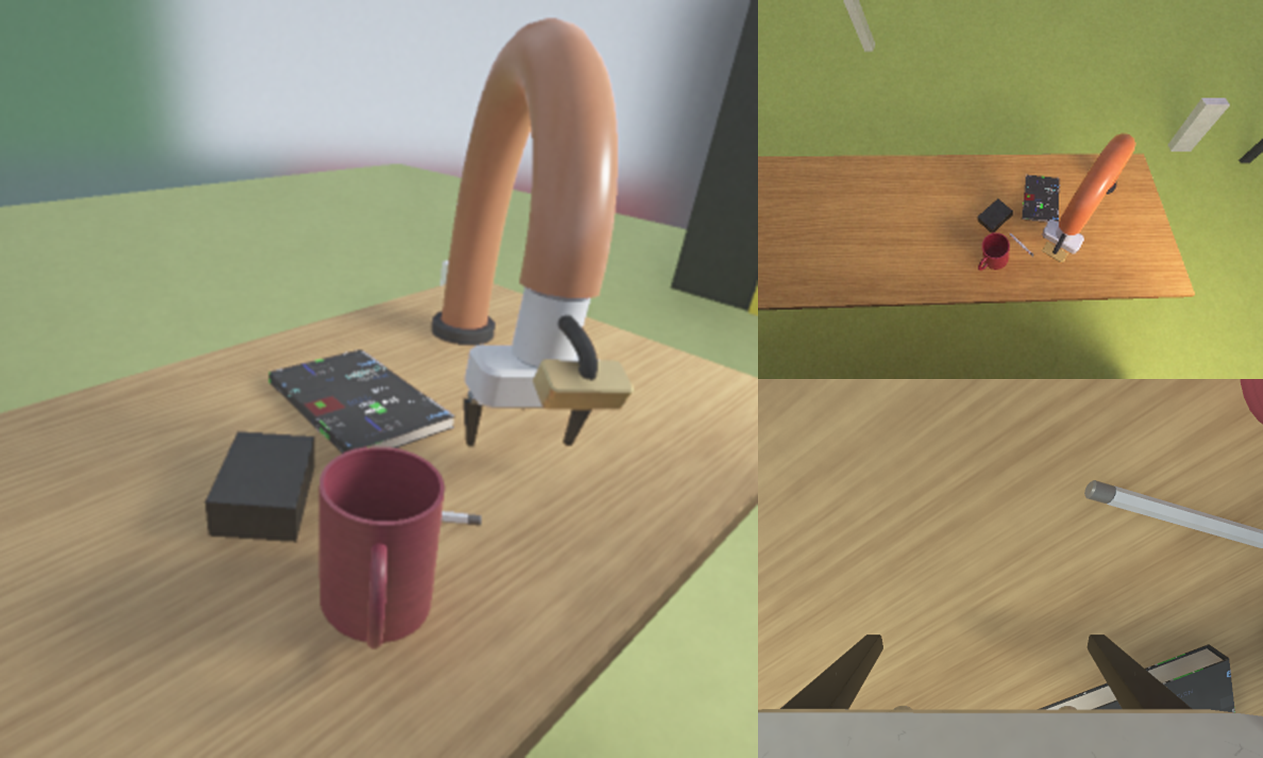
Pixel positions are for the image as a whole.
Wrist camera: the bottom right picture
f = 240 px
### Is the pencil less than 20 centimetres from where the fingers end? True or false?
True

